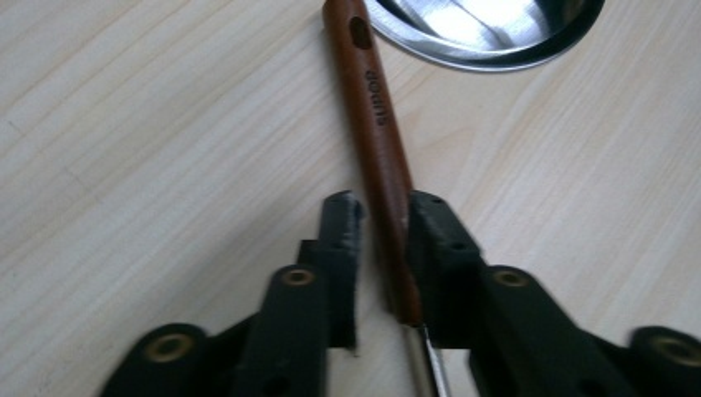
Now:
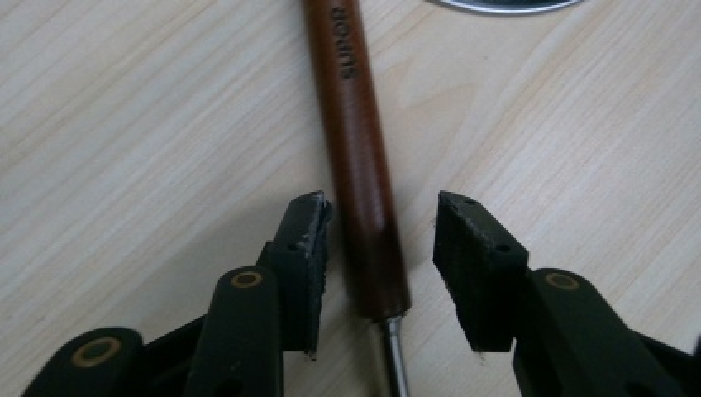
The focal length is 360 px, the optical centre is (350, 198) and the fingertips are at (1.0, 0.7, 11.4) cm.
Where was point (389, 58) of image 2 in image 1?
[403, 108]
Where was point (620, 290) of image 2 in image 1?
[612, 294]
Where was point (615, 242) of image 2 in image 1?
[602, 252]
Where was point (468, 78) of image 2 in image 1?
[468, 123]
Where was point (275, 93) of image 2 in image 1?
[311, 140]
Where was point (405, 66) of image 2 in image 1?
[417, 115]
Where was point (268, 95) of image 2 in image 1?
[305, 141]
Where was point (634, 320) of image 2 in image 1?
[626, 319]
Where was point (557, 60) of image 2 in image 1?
[537, 106]
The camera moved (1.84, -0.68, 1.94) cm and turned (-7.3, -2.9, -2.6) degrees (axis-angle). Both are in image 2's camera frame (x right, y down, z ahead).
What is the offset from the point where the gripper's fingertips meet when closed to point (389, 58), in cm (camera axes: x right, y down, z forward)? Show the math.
Same point in image 1: (403, 108)
Lens distortion: small
Without the rotation = (403, 108) rotated by (7.3, 2.9, 2.6) degrees = (430, 59)
Disparity in x = 430 - 389 = 41 px
Pixels from centre = 430 - 350 = 80 px
Depth = (focal length * move right - pixels from centre * move ahead) / disparity = (360 * 1.84 - 80 * 1.94) / 41 = (662.4 - 155.2) / 41 = 507.2 / 41 = 12.4 cm
Right of the camera = (x - centre x) * depth / focal length = (389 - 350) * 12.4 / 360 = 1.3 cm
Down from the camera = (y - centre y) * depth / focal length = (58 - 198) * 12.4 / 360 = -4.8 cm
From the fingertips = (right, down, depth) - fingertips = (1.3, -4.8, 12.4) - (1.0, 0.7, 11.4) = (0.3, -5.5, 1.0) cm
Between the fingers? no
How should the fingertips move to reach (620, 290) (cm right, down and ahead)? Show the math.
Same point in image 1: (612, 294)
Lens distortion: small
Without the rotation = (612, 294) rotated by (7.3, 2.9, 2.6) degrees = (629, 261)
Disparity in y = 261 - 290 = -29 px
Pixels from centre = 261 - 198 = 63 px
Depth = (focal length * move down - pixels from centre * move ahead) / disparity = (360 * (-0.68) - 63 * 1.94) / (-29) = (-244.8 - 122.22) / (-29) = -367.02 / (-29) = 12.7 cm
Right of the camera = (x - centre x) * depth / focal length = (620 - 350) * 12.7 / 360 = 9.5 cm
Down from the camera = (y - centre y) * depth / focal length = (290 - 198) * 12.7 / 360 = 3.2 cm
From the fingertips = (right, down, depth) - fingertips = (9.5, 3.2, 12.7) - (1.0, 0.7, 11.4) = (8.5, 2.5, 1.3) cm
Between the fingers? no
